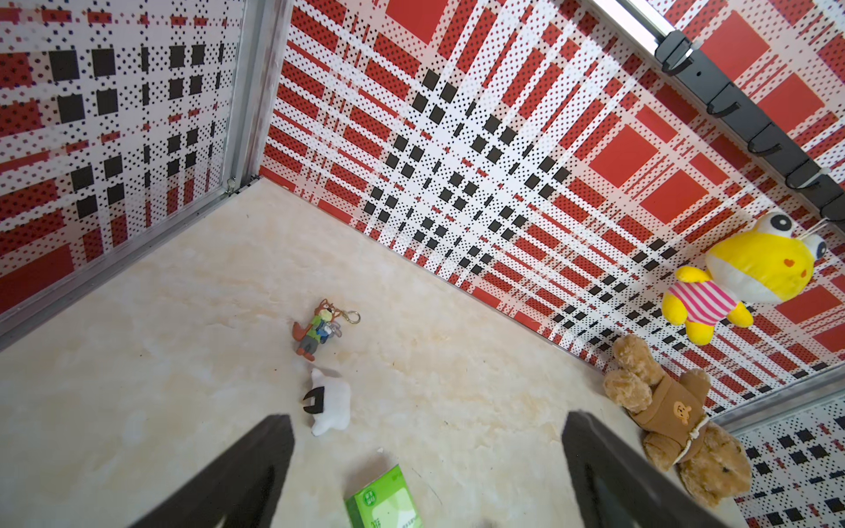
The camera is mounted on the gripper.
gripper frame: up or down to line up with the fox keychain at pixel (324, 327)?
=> down
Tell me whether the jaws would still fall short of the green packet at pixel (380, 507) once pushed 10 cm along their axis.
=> no
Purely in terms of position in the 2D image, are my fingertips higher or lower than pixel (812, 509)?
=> higher
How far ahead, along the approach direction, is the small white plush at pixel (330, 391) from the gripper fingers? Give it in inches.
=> 6.3 in
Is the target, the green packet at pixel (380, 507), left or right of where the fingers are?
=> left
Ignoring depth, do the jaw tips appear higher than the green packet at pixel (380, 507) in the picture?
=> yes
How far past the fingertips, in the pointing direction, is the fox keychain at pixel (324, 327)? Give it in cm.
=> 23.4 cm
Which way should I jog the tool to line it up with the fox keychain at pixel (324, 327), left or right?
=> left
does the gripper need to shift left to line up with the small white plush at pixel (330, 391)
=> yes
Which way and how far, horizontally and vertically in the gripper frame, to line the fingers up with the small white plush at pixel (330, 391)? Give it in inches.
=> 4.0 in to the left / 6.7 in down
